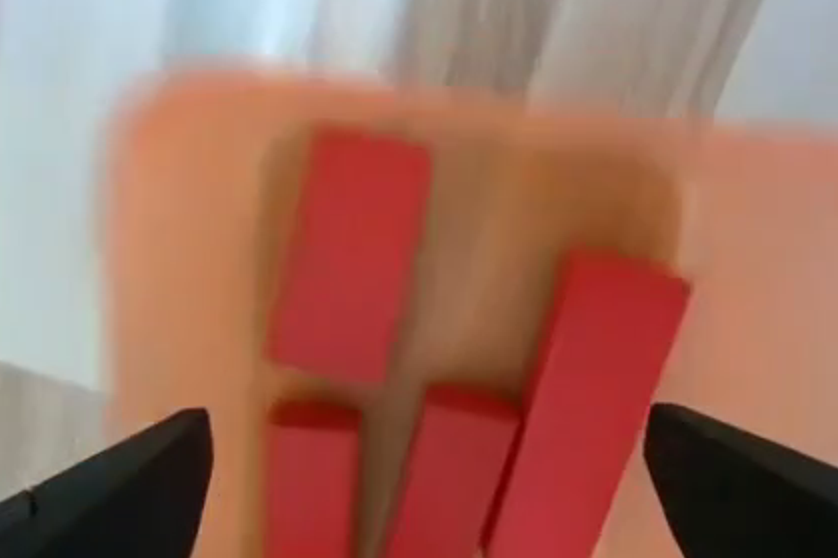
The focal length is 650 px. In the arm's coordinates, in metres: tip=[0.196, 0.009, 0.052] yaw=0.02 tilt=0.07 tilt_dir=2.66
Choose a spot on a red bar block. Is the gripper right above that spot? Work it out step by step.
Red bar block: pixel (467, 431)
Spot straight below the gripper: (423, 320)
Gap right in the picture ≈ 0.012 m
Gap up in the picture ≈ -0.024 m
Picture right, in the arm's axes = (cos(yaw), sin(yaw)) = (cos(0.02), sin(0.02)) = (1.000, 0.020)
Picture up, in the arm's axes = (-sin(yaw), cos(yaw)) = (-0.020, 1.000)
Move = gap right · picture right + gap up · picture up = 0.012 · (1.000, 0.020) + (-0.024) · (-0.020, 1.000) = (0.012, -0.024) m
Goal = tip + move = (0.196, 0.009) + (0.012, -0.024) = (0.208, -0.015) m
Distance to move = √(0.012² + (-0.024)²) = 0.027 m
Lined up (within 0.02 m)? 0.027 ≥ 0.02, so no
